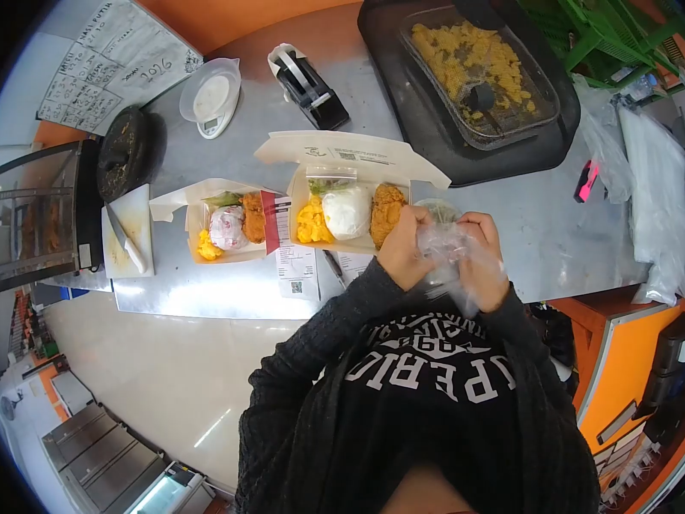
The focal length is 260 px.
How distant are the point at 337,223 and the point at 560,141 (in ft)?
1.51

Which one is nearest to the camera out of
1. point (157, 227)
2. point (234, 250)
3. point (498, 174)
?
point (498, 174)

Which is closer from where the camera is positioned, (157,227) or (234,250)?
(234,250)

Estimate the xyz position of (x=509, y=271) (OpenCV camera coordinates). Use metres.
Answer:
(0.296, 0.025, 0.400)

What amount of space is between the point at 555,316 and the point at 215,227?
1.29m

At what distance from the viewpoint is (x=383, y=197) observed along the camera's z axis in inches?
15.86

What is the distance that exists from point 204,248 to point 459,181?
0.49 metres

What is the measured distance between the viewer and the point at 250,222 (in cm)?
44.7

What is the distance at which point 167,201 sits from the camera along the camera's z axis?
43.5 cm

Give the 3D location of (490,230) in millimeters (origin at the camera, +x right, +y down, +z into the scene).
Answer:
(170, -32, 270)

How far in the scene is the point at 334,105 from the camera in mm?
376

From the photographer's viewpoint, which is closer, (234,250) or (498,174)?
(498,174)

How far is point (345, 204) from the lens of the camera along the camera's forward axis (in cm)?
40.5

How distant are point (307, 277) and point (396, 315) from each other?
17.7 centimetres

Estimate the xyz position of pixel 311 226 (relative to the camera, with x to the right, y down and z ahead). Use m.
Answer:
(-0.053, -0.051, 0.436)

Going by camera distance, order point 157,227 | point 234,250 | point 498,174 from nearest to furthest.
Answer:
point 498,174, point 234,250, point 157,227

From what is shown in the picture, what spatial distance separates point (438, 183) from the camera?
323 millimetres

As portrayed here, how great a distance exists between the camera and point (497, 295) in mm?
266

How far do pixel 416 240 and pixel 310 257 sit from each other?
0.24 meters

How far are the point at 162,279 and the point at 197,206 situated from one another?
0.922 feet

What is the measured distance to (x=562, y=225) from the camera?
0.36 meters

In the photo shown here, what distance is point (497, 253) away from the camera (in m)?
0.27
